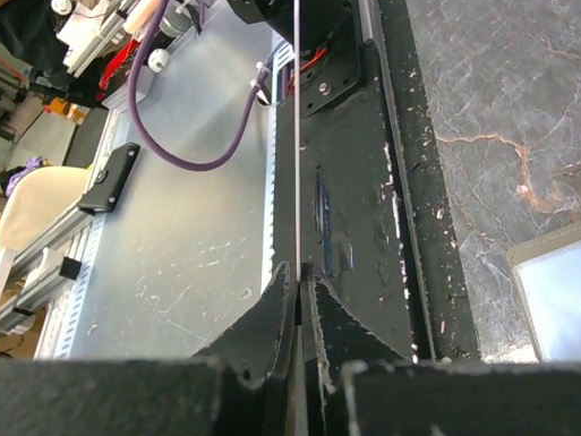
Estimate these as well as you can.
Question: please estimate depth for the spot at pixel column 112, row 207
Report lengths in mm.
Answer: 690 millimetres

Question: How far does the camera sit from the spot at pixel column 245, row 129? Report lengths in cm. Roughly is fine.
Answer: 48 centimetres

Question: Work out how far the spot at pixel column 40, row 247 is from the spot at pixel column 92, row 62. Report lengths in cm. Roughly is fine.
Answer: 74 centimetres

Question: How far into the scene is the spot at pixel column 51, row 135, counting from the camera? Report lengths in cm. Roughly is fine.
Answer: 473 centimetres

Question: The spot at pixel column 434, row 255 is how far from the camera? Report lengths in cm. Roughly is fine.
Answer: 29 centimetres

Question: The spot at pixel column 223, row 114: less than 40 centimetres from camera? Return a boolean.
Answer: False

